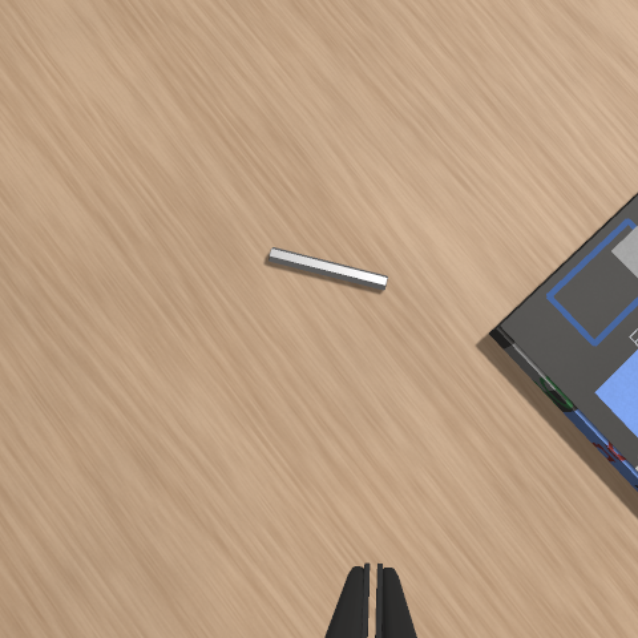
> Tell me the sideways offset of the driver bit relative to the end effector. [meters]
left by 0.016 metres
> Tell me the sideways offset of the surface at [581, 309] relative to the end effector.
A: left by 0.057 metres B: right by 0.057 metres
B
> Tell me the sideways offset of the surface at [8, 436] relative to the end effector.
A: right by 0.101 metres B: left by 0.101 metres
B
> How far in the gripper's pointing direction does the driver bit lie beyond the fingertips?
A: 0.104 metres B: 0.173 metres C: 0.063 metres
A
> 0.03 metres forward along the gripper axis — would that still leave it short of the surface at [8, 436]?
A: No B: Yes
B
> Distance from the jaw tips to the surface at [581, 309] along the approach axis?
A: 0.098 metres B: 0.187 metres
A
